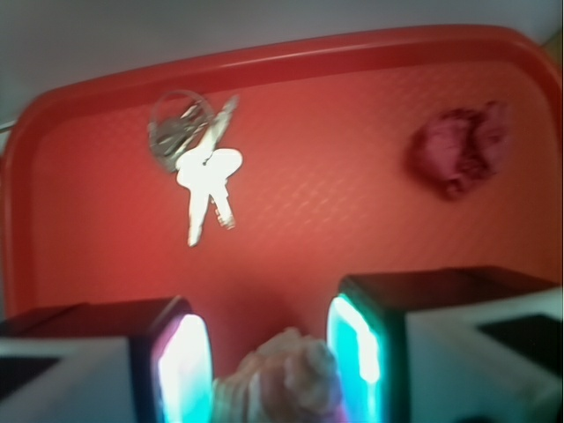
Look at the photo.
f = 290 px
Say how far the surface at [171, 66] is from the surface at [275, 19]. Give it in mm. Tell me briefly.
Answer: Close to 73 millimetres.
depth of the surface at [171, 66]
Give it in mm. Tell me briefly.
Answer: Maybe 185 millimetres.
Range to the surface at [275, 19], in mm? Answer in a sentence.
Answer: The camera is 162 millimetres from the surface at [275, 19].
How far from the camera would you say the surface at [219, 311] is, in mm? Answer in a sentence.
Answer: The camera is 181 millimetres from the surface at [219, 311].
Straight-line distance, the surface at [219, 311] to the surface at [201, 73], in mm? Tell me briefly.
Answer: Around 152 millimetres, point to point.
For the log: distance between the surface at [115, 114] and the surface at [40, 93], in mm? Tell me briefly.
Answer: About 62 millimetres, straight-line.
